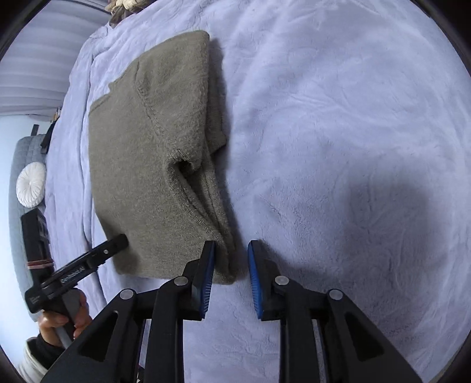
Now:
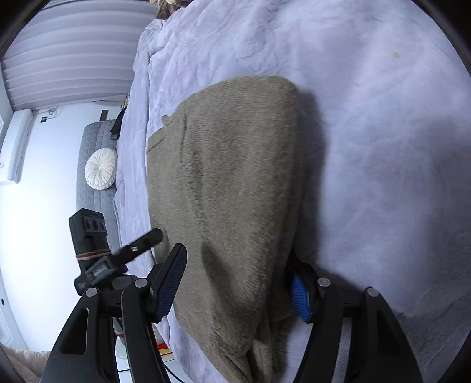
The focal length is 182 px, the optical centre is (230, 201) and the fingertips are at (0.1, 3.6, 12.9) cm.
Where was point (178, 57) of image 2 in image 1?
[131, 42]
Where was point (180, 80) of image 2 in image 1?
[129, 57]
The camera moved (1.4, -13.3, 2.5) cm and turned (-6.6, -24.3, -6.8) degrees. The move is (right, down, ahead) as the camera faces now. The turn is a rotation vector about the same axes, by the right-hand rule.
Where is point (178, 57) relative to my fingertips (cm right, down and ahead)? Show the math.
Match in image 1: (131, 42)
Lens distortion: too large to triangulate
Depth by eye ≈ 19.4 cm
Right of the camera ≈ -7.7 cm
Down from the camera ≈ -21.1 cm
From the fingertips = (right, down, depth) - fingertips = (-7.7, -21.1, 19.4) - (0.1, 3.6, 12.9) = (-7.8, -24.7, 6.5) cm
Between the fingers? no
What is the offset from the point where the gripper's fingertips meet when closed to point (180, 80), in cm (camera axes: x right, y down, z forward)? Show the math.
Match in image 1: (129, 57)
Lens distortion: too large to triangulate
Depth by eye ≈ 19.7 cm
Right of the camera ≈ -6.8 cm
Down from the camera ≈ -16.2 cm
From the fingertips = (right, down, depth) - fingertips = (-6.8, -16.2, 19.7) - (0.1, 3.6, 12.9) = (-6.9, -19.8, 6.8) cm
Between the fingers? no
